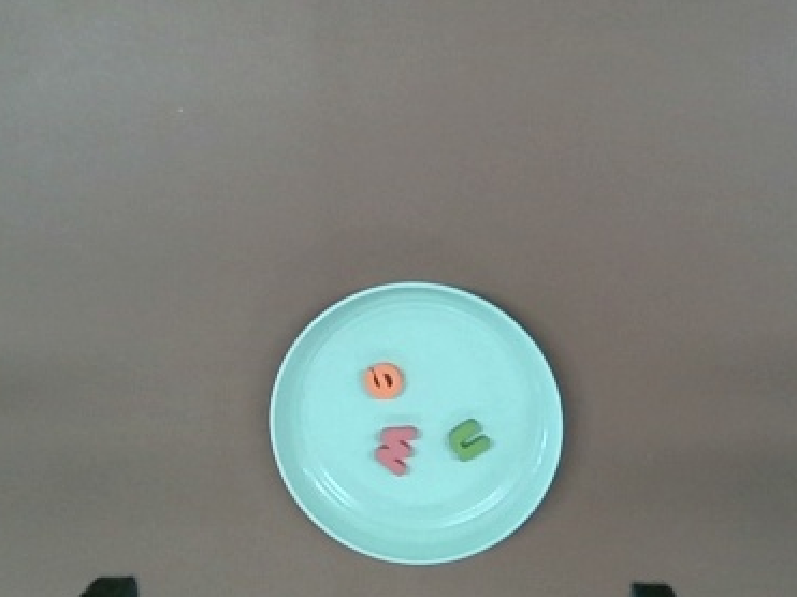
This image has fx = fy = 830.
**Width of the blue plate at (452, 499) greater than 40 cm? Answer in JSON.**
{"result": false}

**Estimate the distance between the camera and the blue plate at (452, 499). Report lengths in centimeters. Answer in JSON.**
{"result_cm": 59}

